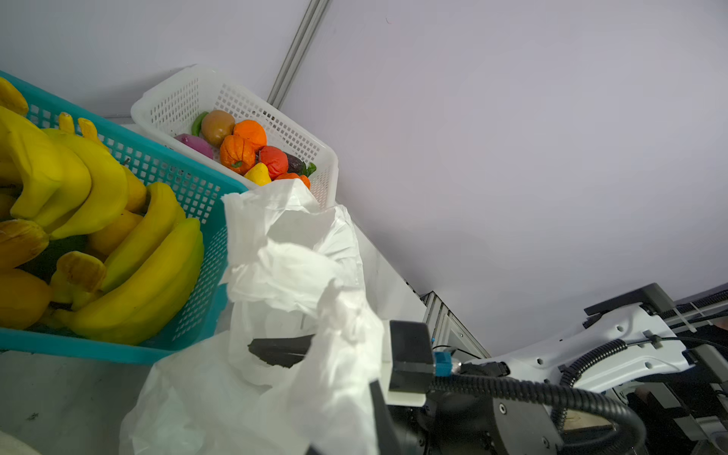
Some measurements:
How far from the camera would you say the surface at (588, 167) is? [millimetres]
520 millimeters.
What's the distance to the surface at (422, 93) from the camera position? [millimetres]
605 millimeters, roughly.
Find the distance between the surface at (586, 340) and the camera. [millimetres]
The depth is 282 millimeters.
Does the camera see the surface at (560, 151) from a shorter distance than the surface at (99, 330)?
no
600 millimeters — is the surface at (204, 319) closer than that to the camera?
yes
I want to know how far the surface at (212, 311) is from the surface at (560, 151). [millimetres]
roughly 677 millimeters
